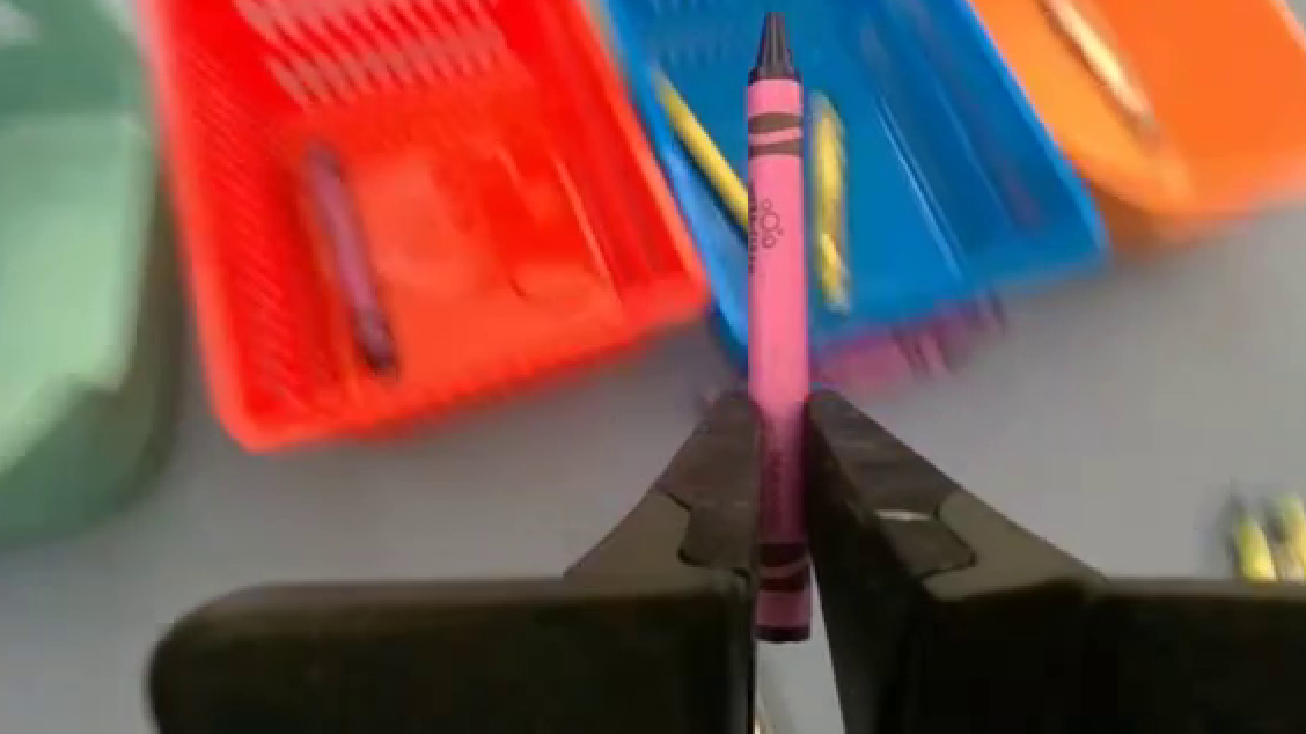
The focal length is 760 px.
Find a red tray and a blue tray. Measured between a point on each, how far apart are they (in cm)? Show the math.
Red tray: at (383, 40), depth ~ 24.9 cm
Blue tray: at (971, 209), depth ~ 25.1 cm
Gap in the image plane ~ 20.4 cm
Depth gap = 25.1 - 24.9 = 0.2 cm
Distance = sqrt(gap in the image plane**2 + depth gap**2) = sqrt(20.4**2 + 0.2**2) = 20.4 cm
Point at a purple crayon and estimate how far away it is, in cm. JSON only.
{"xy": [774, 93], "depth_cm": 10.8}
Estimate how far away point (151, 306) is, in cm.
20.2
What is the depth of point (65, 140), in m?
0.24
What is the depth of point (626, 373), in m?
0.23
